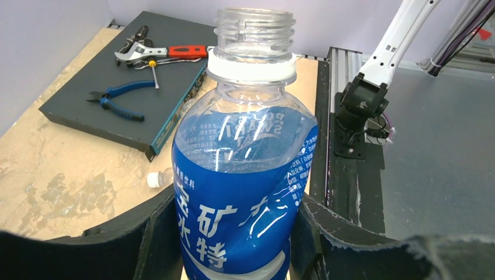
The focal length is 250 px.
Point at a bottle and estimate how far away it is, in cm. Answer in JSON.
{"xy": [244, 139], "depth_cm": 8.2}
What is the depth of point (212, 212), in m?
0.083
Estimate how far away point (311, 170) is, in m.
0.558
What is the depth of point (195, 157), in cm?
8.2
